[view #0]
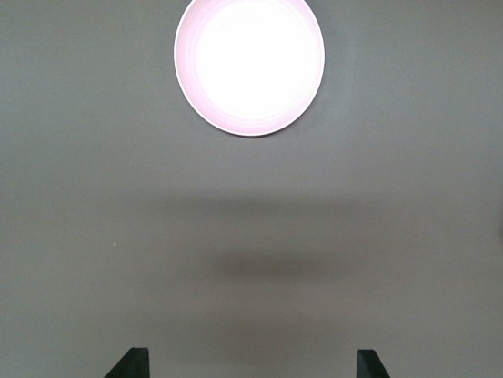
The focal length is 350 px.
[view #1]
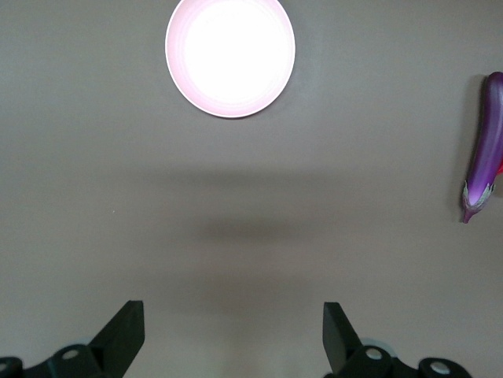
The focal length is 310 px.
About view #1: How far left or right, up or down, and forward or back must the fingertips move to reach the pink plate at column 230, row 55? Left by 2.7 cm, up by 25.0 cm, forward by 33.9 cm.
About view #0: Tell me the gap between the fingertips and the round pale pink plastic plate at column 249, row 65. 42.1 cm.
